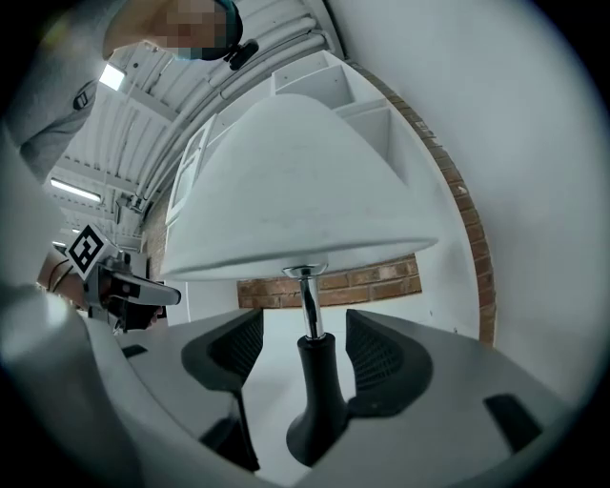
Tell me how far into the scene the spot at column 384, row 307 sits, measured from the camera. 36.9 cm
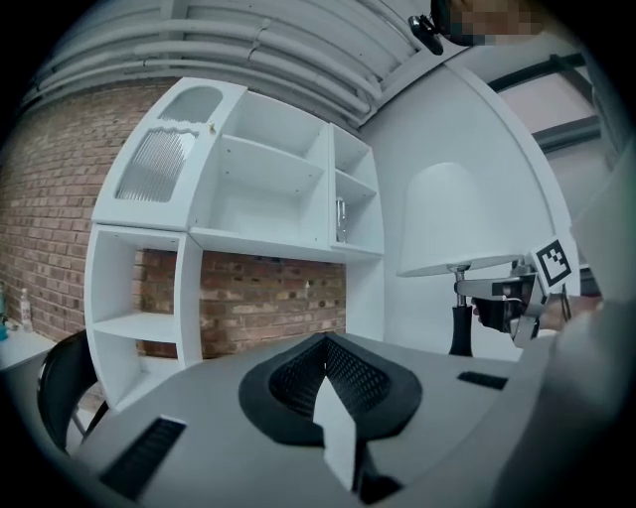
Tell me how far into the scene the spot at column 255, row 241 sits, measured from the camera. 38.0 cm
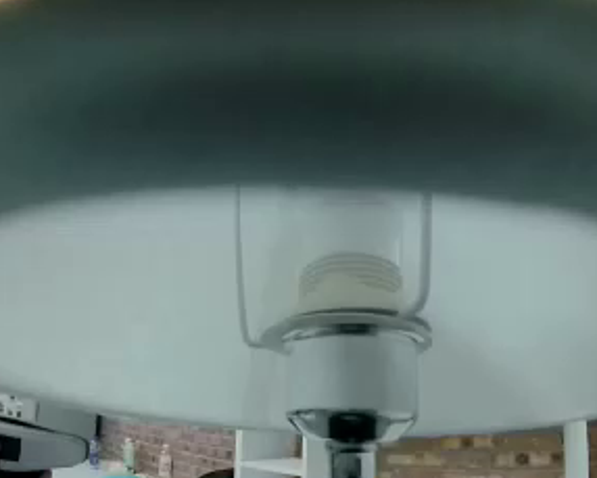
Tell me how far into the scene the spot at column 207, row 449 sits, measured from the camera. 134.9 cm
